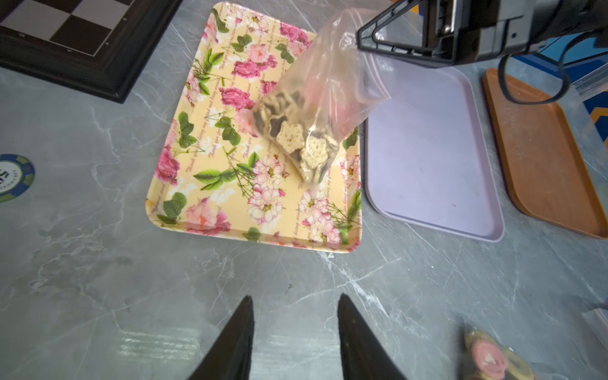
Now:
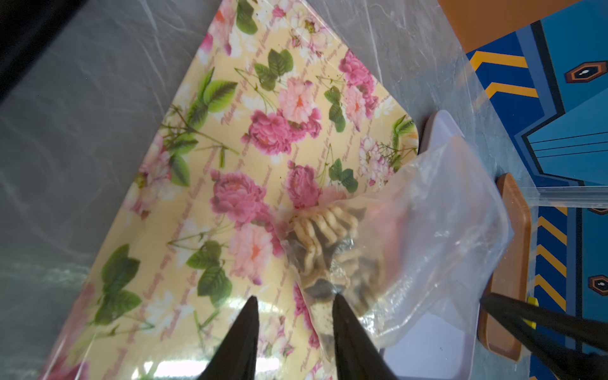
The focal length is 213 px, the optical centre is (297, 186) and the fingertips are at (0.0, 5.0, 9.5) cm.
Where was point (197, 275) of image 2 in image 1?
[221, 131]
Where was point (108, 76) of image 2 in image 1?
[170, 61]
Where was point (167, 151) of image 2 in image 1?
[196, 78]
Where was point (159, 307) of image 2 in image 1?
[205, 143]
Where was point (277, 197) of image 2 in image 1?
[257, 96]
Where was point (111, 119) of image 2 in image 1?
[173, 75]
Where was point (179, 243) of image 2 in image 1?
[209, 117]
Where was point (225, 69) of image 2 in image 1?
[217, 48]
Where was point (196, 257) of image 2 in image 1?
[218, 123]
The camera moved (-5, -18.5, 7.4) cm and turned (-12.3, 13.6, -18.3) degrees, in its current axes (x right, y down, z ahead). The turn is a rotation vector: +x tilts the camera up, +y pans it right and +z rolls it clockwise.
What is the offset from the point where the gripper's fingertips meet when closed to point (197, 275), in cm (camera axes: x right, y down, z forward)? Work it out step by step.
Match in image 1: (221, 131)
Lens distortion: small
Corrected for the turn = (221, 131) rotated by (12.3, -13.6, 18.3) degrees = (182, 32)
Shift in y = 32 - 275 = -243 px
Pixels from centre = 32 - 186 = -154 px
Depth = (focal length × move down - pixels from centre × move ahead) / shift = (213 × (-18.5) - (-154) × 7.4) / (-243) = (-3940.5 - (-1139.6)) / (-243) = -2800.9 / (-243) = 11.5 cm
Right of the camera ≈ -5.4 cm
Down from the camera ≈ 4.5 cm
From the fingertips = (right, down, depth) - fingertips = (-5.4, 4.5, 11.5) - (0.0, 5.0, 9.5) = (-5.4, -0.5, 2.0) cm
Between the fingers? no
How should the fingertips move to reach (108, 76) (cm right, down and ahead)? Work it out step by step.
Match in image 1: (170, 61)
Lens distortion: small, but non-square pixels can throw off triangulation
Estimated depth ≈ 10.6 cm
Right of the camera ≈ -9.4 cm
Down from the camera ≈ -5.2 cm
From the fingertips = (right, down, depth) - fingertips = (-9.4, -5.2, 10.6) - (0.0, 5.0, 9.5) = (-9.4, -10.2, 1.1) cm
Between the fingers? no
